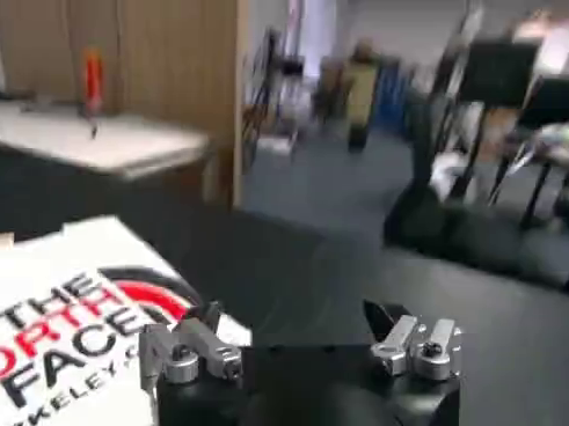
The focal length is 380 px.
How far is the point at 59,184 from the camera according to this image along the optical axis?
562 millimetres

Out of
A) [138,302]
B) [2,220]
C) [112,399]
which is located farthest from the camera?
[2,220]

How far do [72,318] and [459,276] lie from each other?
1.237 ft

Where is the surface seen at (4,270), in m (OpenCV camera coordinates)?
(-0.274, 0.056, 0.358)

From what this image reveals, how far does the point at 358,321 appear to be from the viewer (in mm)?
338

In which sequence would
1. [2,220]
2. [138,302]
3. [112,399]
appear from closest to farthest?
[112,399] < [138,302] < [2,220]

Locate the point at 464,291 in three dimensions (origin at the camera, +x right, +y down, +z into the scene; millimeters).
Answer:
(181, 79, 382)

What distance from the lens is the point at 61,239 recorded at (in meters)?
0.42

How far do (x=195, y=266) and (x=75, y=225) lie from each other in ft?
0.57

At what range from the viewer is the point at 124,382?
25.7 cm

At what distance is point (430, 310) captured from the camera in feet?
1.16

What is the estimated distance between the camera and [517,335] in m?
0.33

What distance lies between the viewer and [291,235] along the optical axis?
46.5 cm

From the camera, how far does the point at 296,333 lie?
31.9 centimetres

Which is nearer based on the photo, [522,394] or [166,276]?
[522,394]

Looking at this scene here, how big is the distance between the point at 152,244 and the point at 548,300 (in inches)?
16.56

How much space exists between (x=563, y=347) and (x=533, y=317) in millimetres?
36

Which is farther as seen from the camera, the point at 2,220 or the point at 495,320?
the point at 2,220

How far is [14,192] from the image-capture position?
52.9 cm

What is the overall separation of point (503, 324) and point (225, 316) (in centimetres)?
25.0

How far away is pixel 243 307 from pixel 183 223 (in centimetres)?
17.7

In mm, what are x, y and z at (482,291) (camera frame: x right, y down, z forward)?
(201, 79, 384)
